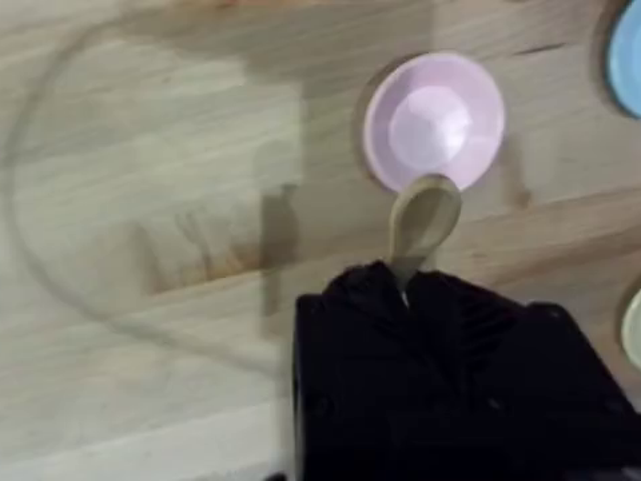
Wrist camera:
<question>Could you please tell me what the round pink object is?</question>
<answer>It looks like a small pink bowl.</answer>
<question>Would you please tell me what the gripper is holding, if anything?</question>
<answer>A wooden spoon.</answer>
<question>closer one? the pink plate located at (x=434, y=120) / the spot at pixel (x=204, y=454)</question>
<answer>the pink plate located at (x=434, y=120)</answer>
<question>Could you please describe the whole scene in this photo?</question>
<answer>A black gripper is seen from above, over a light wooden surface, with a wooden spoon between its jaws. A pink bowl sits near the spoon's tip, and parts of a blue object and a pale, greenish one show at the right edge. Shadows fall across the wood on the left.</answer>
